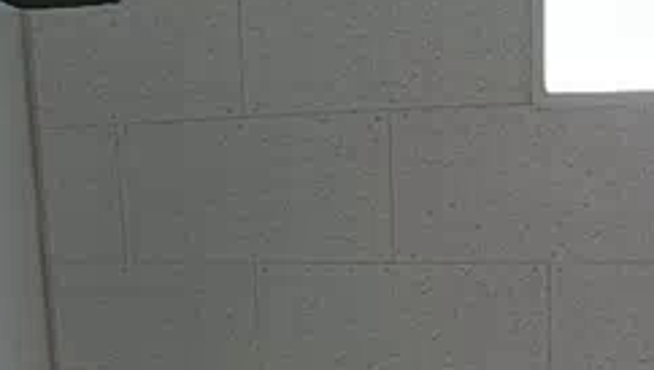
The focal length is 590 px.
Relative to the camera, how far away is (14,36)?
1.345m

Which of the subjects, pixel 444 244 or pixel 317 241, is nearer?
pixel 444 244

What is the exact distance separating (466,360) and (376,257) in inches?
10.54

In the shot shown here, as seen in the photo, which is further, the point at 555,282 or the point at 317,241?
the point at 317,241

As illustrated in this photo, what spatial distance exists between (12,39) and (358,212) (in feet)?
2.660

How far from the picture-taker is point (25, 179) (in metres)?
1.345

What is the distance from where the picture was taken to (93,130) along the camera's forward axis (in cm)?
133.0

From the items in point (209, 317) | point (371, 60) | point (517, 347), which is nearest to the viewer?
point (517, 347)

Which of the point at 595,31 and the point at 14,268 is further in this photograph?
the point at 14,268

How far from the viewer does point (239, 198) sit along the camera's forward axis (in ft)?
4.044

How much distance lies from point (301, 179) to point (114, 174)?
41.5cm

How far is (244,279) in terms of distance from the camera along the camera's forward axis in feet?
4.046

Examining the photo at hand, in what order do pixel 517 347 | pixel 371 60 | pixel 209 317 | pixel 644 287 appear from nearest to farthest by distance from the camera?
pixel 644 287
pixel 517 347
pixel 371 60
pixel 209 317

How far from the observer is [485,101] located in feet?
3.535

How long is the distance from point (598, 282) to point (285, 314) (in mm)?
624

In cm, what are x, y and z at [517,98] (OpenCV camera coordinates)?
(35.4, -16.0, 105.9)

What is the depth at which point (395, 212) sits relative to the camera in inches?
44.61

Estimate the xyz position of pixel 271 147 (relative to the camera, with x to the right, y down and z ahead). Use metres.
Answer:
(-0.105, -0.073, 1.209)

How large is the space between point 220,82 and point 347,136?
11.26 inches

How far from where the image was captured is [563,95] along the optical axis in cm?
103.3

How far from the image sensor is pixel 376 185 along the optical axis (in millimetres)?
1144

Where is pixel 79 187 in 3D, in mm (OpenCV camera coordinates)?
(-523, 10, 1344)

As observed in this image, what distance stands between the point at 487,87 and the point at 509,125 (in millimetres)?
81
